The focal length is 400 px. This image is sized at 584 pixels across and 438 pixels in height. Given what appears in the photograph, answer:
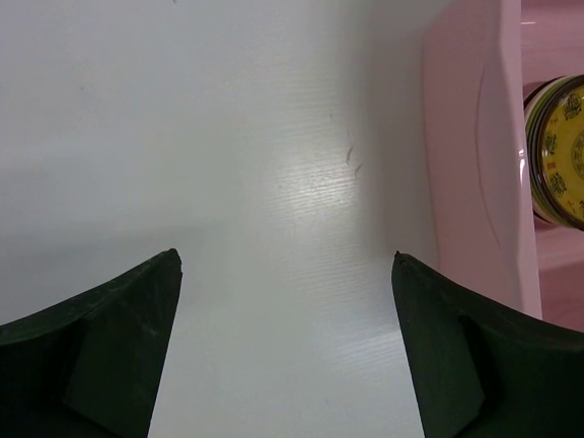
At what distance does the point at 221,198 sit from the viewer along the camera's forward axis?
1.134 ft

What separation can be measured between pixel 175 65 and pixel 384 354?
0.326 m

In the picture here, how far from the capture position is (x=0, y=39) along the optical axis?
305 millimetres

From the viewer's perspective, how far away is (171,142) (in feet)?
1.098

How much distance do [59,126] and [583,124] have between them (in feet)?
1.520

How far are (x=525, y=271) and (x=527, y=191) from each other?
0.051m

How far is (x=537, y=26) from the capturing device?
0.396 m

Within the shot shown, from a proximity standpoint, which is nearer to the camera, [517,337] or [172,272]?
[517,337]

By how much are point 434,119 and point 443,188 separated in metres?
0.063

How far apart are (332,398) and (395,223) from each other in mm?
178

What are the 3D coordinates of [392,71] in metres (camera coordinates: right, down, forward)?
(0.095, -0.139, 0.369)

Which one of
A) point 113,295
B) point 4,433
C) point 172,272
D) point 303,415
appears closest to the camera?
point 4,433

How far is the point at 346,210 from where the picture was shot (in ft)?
1.209

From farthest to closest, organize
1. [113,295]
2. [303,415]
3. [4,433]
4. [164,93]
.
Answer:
[303,415], [164,93], [113,295], [4,433]

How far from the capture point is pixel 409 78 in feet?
1.222

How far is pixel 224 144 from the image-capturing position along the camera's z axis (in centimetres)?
34.3

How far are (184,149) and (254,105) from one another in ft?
0.235

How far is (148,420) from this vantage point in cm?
12.0

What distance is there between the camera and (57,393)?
0.246 ft

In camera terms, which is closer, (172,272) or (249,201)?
(172,272)

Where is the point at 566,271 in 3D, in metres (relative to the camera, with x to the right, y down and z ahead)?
(0.298, 0.057, 0.418)

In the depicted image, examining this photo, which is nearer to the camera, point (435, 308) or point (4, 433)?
point (4, 433)

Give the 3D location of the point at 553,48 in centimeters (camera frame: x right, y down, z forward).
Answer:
(27.5, -18.0, 40.2)
